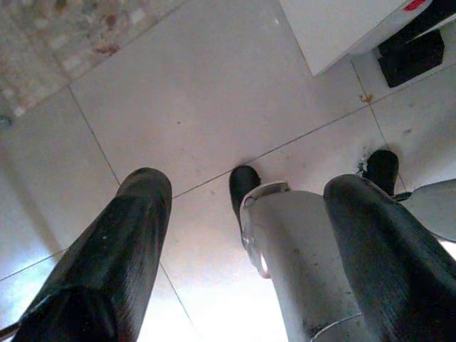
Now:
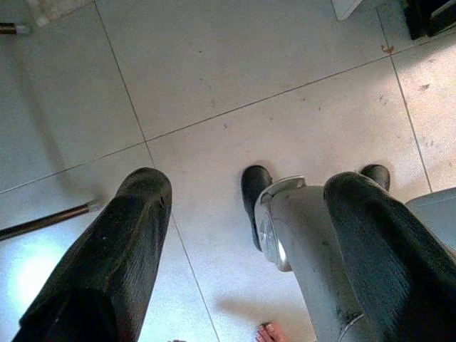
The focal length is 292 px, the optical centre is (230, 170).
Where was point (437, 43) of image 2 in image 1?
[414, 87]
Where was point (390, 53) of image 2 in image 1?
[368, 102]
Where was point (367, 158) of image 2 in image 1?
hidden
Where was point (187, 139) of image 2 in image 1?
[176, 209]
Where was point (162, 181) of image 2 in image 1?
on the gripper
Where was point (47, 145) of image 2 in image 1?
[40, 229]
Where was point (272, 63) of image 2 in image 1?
[252, 125]
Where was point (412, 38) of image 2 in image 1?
[390, 85]
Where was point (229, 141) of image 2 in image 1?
[218, 206]
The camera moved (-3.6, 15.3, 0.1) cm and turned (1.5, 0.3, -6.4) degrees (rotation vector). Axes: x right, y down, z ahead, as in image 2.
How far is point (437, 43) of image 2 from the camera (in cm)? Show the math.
Same point in image 1: (414, 87)
Lens distortion: small
Corrected for the turn = (414, 87) rotated by (-1.5, -0.3, 6.4) degrees = (418, 116)
Parallax in y = 116 − 43 = 73 px
Pixels from centre = 116 − 170 = -54 px
Depth = (focal length × move down − pixels from centre × move ahead) ÷ parallax = (292 × 15.3 − (-54) × 0.1) ÷ 73 = (4467.6 − (-5.4)) ÷ 73 = 4473 ÷ 73 = 61.3 cm
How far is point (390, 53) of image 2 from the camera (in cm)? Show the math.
Same point in image 1: (368, 102)
Lens distortion: small
Corrected for the turn = (368, 102) rotated by (-1.5, -0.3, 6.4) degrees = (372, 126)
Parallax in y = 126 − 53 = 73 px
Pixels from centre = 126 − 170 = -44 px
Depth = (focal length × move down − pixels from centre × move ahead) ÷ parallax = (292 × 15.3 − (-44) × 0.1) ÷ 73 = (4467.6 − (-4.4)) ÷ 73 = 4472 ÷ 73 = 61.3 cm
